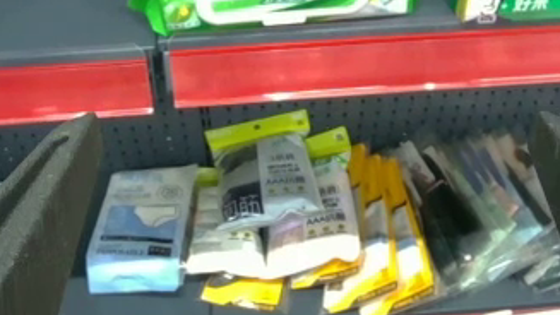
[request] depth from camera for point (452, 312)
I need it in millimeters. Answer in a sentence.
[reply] In this image, the depth of point (452, 312) is roughly 647mm.
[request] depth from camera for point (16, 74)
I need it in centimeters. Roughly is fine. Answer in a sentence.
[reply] From the lens, point (16, 74) is about 37cm away.
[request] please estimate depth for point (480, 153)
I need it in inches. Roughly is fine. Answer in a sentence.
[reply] The estimated depth of point (480, 153) from the camera is 31in.
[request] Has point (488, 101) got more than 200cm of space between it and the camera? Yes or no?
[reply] no
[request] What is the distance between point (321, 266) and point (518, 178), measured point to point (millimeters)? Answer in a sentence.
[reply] Point (518, 178) lies at a distance from point (321, 266) of about 292mm.
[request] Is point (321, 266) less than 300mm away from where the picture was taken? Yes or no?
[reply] no
